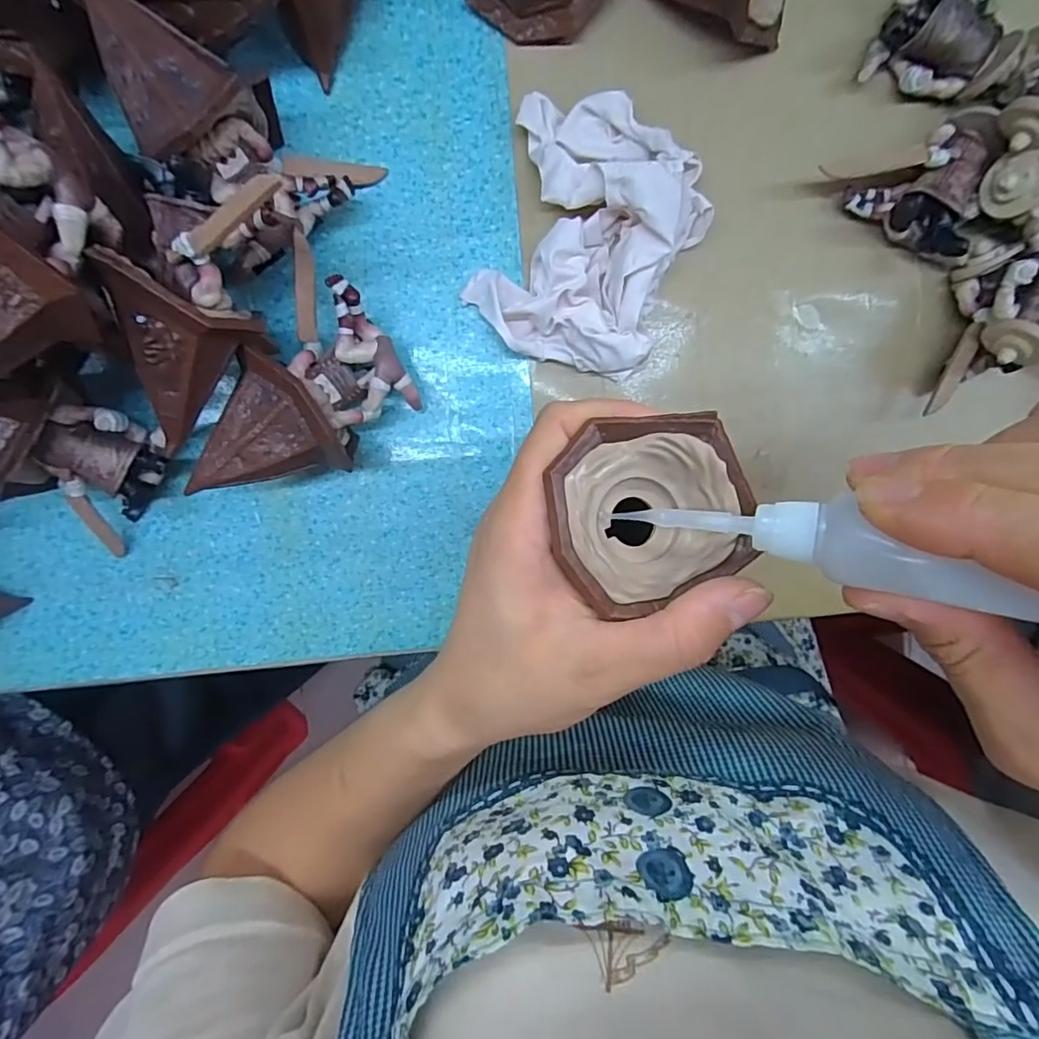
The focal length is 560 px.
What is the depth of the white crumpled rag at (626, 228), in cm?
25.4
